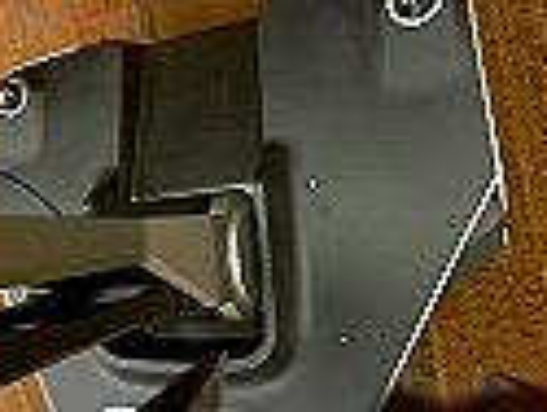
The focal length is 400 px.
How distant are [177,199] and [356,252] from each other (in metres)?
0.229

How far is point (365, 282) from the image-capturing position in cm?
37.8

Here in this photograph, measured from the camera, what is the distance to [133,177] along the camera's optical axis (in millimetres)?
509

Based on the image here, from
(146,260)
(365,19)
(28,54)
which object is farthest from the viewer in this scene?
(28,54)

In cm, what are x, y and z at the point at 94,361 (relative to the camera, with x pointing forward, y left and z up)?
(47.1, 21.0, -18.3)

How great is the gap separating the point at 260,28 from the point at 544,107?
1.500 ft

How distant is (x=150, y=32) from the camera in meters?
0.832

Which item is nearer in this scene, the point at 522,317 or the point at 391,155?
the point at 391,155

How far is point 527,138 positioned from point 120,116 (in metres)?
0.598

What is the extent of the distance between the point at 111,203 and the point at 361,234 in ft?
0.986

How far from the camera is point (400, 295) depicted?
1.200 ft

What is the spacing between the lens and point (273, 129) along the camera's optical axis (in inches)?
17.23

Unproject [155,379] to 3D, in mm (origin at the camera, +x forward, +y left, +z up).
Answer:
(429, 126, -186)

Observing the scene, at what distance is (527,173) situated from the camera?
59.9 cm

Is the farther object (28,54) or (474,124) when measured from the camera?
(28,54)

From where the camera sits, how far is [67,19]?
91.3 cm

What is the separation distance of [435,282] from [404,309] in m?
0.037

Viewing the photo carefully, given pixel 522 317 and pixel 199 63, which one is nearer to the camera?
pixel 199 63

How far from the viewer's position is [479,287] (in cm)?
61.7

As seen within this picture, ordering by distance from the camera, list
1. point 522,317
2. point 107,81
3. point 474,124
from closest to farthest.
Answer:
point 474,124
point 107,81
point 522,317

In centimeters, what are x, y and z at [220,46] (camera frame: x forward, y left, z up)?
(52.5, 6.9, 21.2)

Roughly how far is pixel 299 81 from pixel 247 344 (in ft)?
0.934

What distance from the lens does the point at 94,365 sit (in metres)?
0.471
